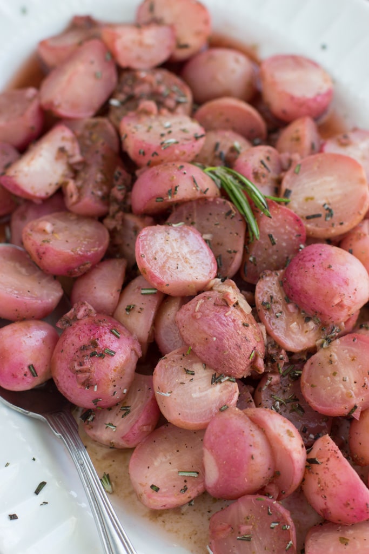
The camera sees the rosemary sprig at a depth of 0.264 m.
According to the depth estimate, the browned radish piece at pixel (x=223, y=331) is 0.233 m from the camera.
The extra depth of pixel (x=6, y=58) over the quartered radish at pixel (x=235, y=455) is 0.097 m.
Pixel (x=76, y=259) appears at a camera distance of 0.262 m.
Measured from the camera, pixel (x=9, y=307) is 0.256 m away.
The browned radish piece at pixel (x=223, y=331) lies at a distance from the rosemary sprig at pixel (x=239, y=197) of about 0.054 m.
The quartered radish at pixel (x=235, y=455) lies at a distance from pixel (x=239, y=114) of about 0.145 m.
